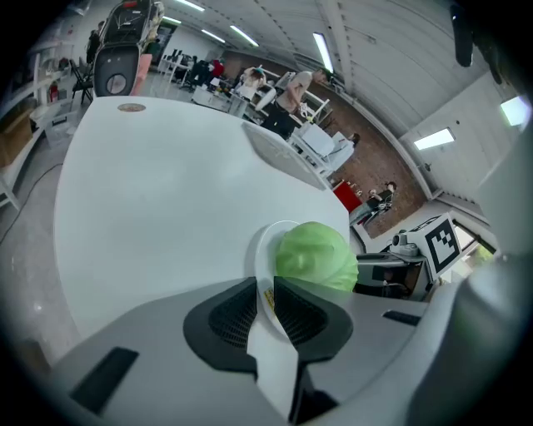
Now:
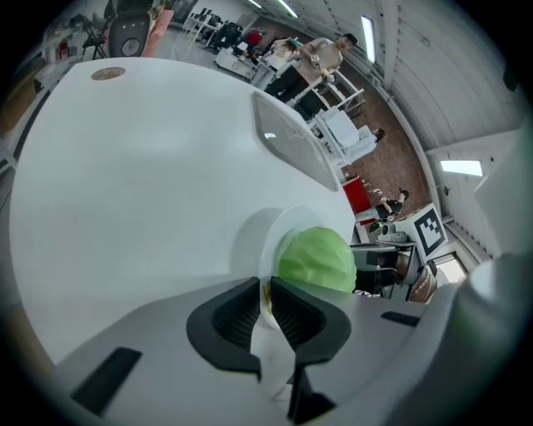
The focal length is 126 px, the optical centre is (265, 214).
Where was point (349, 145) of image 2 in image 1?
[327, 153]
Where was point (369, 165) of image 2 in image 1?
[350, 167]
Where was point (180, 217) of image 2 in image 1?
[225, 204]
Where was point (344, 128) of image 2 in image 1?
[319, 139]
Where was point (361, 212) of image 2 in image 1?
[354, 210]
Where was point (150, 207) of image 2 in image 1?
[204, 197]
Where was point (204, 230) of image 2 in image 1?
[242, 212]
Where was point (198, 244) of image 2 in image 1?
[240, 220]
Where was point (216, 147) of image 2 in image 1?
[233, 164]
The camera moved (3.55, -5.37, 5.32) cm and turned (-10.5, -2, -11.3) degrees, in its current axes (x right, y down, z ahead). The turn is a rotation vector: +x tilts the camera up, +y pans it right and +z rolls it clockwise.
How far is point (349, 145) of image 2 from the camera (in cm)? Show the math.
Same point in image 1: (327, 153)
Lens distortion: too large to triangulate
Depth ≈ 133.8 cm
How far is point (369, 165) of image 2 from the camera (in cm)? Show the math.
Same point in image 1: (350, 167)
Lens distortion: too large to triangulate
Depth ≈ 279.9 cm
